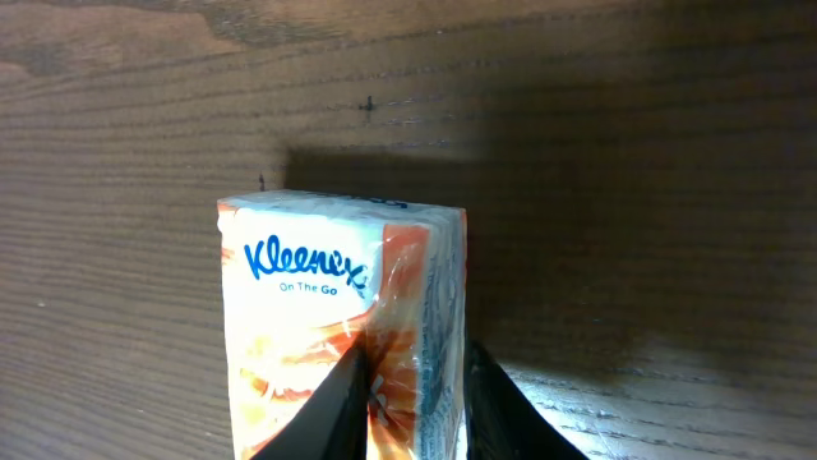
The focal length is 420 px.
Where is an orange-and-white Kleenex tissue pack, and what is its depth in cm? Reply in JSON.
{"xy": [345, 263], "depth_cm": 8.3}
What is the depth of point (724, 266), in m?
0.08
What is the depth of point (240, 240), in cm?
9.1
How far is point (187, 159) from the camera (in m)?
0.12
